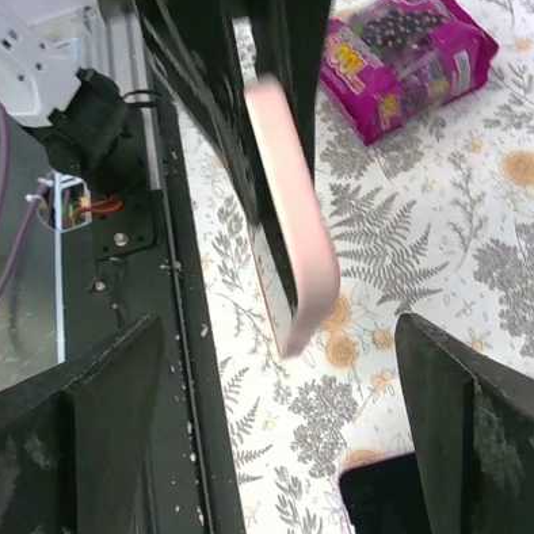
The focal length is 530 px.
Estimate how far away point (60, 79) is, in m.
0.460
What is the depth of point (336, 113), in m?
0.587
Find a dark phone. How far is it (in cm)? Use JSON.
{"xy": [382, 495], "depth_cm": 41.9}
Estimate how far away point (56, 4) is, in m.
0.739
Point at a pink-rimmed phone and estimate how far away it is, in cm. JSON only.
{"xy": [293, 248], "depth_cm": 14.1}
